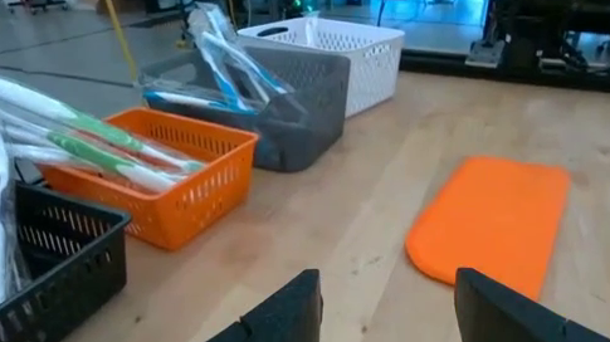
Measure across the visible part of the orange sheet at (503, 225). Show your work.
True span ~ 10.2 cm
Edges: (423, 211), (555, 235)
Span in the image = sqrt((555 - 423)**2 + (235 - 211)**2) = 134 px
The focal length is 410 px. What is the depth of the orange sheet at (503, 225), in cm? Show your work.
Distance from the camera = focal length * true span / span in the image = 410 * 10.2 / 134 = 31.2 cm
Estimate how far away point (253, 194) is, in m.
0.365
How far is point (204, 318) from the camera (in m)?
0.247
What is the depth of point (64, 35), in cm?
436.1
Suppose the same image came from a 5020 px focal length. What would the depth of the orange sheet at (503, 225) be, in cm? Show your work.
Distance from the camera = focal length * true span / span in the image = 5020 * 10.2 / 134 = 382.1 cm
